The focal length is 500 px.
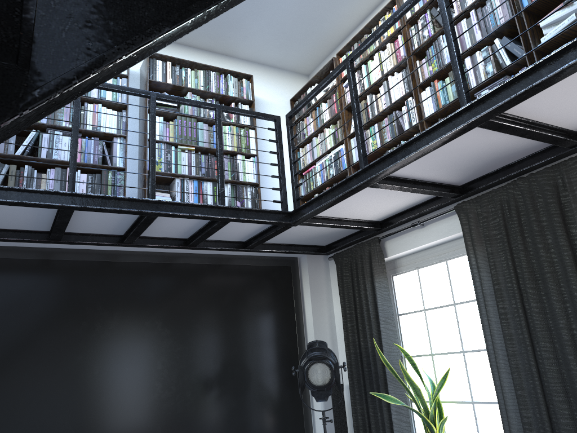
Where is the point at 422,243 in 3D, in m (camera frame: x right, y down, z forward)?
(1.05, 0.37, 3.91)

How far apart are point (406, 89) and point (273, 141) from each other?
3.65ft

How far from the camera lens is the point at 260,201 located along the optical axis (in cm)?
452

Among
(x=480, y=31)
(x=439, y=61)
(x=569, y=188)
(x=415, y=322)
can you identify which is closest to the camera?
(x=569, y=188)

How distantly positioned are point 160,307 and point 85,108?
1.74 metres

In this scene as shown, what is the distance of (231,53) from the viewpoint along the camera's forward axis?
520cm

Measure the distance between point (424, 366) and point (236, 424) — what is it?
162 cm

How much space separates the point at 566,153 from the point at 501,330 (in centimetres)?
114

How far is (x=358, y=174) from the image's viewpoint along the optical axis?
3165mm

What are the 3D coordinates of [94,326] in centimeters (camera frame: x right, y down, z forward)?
(-151, 101, 388)

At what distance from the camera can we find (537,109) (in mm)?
2501

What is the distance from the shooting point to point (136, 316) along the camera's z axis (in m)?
4.06

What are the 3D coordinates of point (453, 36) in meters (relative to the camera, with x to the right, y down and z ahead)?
(0.86, -0.83, 2.58)

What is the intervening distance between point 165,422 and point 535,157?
3.30 metres

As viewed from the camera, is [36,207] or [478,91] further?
[478,91]

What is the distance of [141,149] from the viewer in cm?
430

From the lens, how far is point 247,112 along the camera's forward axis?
3970 mm

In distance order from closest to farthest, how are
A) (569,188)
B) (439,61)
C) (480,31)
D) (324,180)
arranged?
(569,188)
(480,31)
(439,61)
(324,180)

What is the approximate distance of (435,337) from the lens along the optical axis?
3894 millimetres

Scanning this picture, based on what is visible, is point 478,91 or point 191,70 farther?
point 191,70

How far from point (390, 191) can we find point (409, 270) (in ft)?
3.17

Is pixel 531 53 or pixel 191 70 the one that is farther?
pixel 191 70

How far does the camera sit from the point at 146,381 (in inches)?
155
